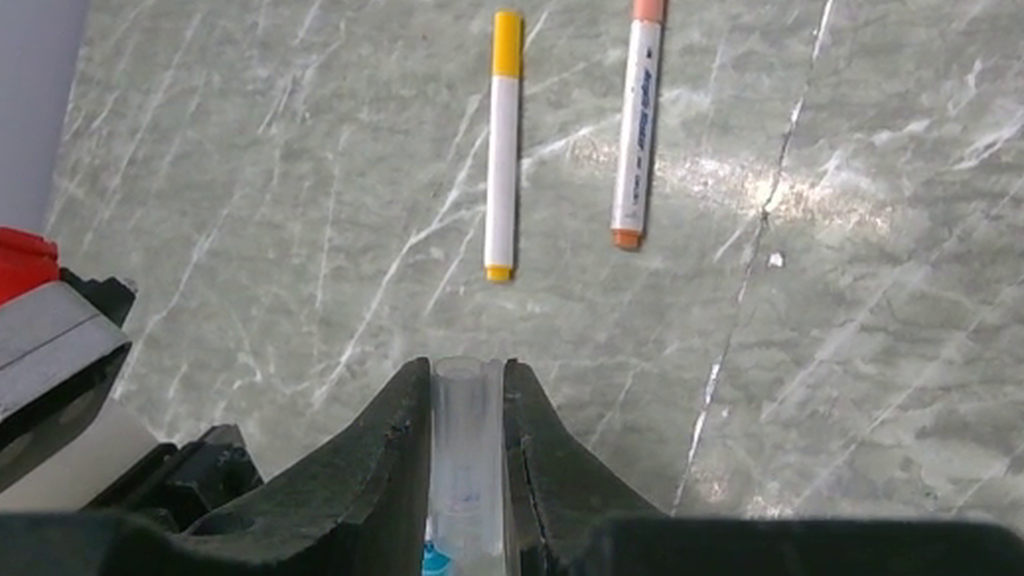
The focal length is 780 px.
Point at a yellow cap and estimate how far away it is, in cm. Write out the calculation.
Position in the image: (508, 24)
Edges: (506, 75), (508, 10)
Size in pixels = √((508 − 506)² + (75 − 10)²) = 65 px
Physical size ≈ 3.0 cm
Depth = focal length × physical size ÷ size in pixels = 780 × 3.0 ÷ 65 = 36.0 cm
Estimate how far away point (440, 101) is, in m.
0.379
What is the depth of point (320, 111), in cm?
42.3
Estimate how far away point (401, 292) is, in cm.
38.5
